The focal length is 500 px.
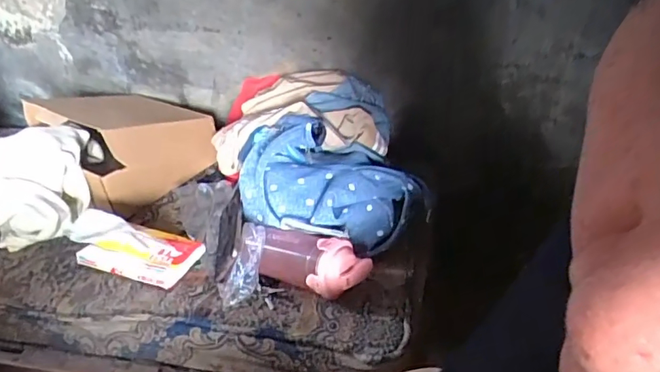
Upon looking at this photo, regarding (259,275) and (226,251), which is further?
(226,251)

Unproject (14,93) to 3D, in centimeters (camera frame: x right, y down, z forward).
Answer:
(-75.1, -22.0, 117.8)

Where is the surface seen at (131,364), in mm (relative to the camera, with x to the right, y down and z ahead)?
(-280, 252, 701)

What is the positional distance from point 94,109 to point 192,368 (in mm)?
512

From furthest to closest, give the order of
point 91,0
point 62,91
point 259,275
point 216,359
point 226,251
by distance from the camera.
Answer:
point 62,91 > point 91,0 > point 226,251 > point 259,275 > point 216,359

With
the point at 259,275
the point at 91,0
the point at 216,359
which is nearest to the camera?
the point at 216,359

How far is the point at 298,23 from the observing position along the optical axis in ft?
2.98

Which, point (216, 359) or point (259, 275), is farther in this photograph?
point (259, 275)

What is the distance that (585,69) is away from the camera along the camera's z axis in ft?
2.83

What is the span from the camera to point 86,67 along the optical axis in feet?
3.54

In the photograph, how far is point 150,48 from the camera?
1.01m

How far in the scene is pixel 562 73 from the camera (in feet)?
2.79

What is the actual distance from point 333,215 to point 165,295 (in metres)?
0.28

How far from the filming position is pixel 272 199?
30.87 inches

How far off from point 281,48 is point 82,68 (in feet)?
1.52

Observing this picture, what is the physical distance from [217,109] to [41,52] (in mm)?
389

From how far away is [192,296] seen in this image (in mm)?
742

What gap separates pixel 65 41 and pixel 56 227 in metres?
0.46

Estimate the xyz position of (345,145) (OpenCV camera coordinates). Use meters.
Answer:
(0.027, -0.071, 0.857)

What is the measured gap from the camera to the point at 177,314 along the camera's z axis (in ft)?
2.33

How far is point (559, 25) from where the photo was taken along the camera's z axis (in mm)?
827

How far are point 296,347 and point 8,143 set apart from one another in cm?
66.0
